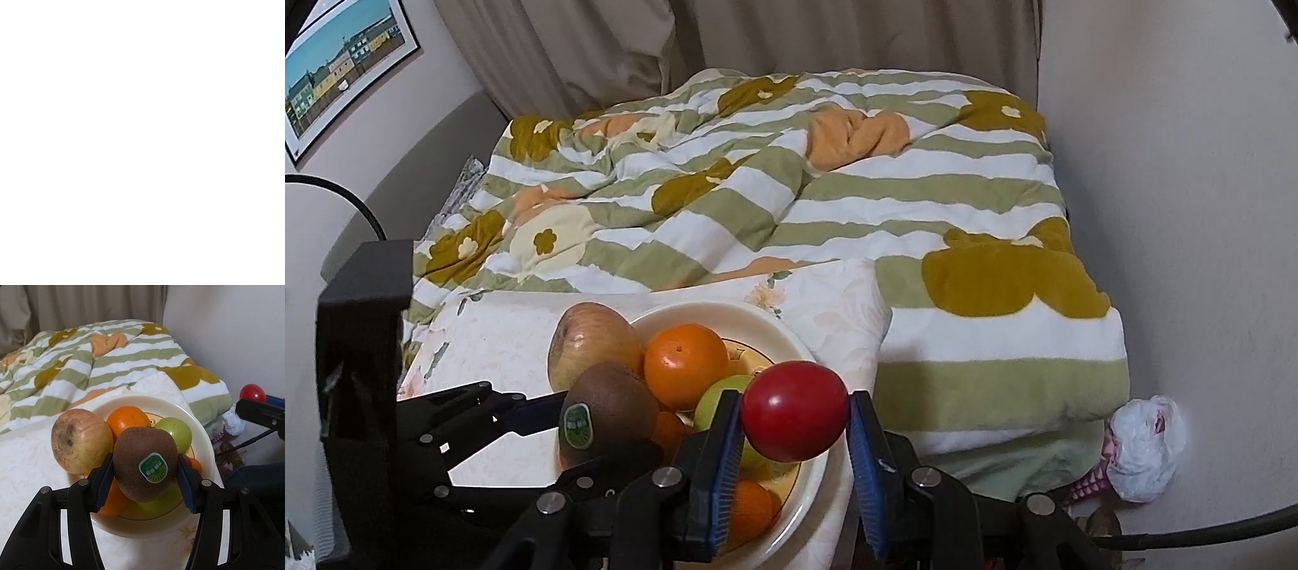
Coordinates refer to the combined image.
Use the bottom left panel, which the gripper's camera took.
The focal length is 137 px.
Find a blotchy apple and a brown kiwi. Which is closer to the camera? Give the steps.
Blotchy apple: pixel (81, 437), depth ≈ 11.2 cm
Brown kiwi: pixel (145, 464), depth ≈ 8.6 cm
Depths: 8.6 < 11.2
Answer: brown kiwi
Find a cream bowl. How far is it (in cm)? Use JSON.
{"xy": [199, 437], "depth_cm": 18.6}
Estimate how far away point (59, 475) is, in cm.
16.6
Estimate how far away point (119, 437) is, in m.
0.106
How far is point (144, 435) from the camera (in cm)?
9.9
